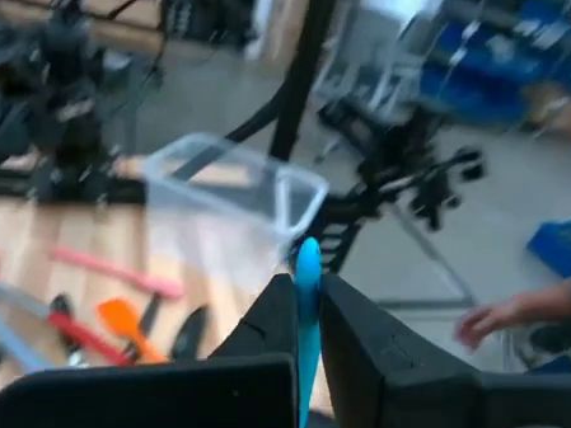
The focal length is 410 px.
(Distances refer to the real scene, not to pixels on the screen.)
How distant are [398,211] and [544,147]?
140.51 inches

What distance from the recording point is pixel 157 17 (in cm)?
197.4

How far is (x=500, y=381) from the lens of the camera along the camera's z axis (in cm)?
3.6

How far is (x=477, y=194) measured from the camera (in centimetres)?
355.1

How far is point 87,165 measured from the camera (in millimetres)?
711

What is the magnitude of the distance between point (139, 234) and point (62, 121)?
0.21 metres

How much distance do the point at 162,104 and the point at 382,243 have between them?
6.715ft

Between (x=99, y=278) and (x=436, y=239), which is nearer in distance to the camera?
(x=99, y=278)

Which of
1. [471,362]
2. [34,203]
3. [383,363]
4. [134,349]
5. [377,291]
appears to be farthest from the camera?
[377,291]

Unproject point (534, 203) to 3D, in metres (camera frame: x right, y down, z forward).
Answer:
(2.248, -0.091, 3.720)

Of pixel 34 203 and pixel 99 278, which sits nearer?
pixel 99 278

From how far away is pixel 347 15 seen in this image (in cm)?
290.5

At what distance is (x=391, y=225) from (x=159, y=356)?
239.1cm

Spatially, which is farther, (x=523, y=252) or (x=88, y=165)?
(x=523, y=252)

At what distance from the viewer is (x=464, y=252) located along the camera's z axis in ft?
8.85

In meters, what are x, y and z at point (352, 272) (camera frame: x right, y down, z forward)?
(0.358, 0.312, 2.195)

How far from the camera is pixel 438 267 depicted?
2453mm

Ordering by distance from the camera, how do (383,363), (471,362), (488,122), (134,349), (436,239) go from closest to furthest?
1. (383,363)
2. (134,349)
3. (471,362)
4. (436,239)
5. (488,122)

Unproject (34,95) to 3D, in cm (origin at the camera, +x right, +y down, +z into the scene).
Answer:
(-33.0, -15.6, 53.8)

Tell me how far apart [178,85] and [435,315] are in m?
2.92

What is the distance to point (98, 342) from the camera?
0.46 metres

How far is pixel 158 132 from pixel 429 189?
8.056 ft

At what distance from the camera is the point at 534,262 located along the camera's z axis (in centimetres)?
282.6
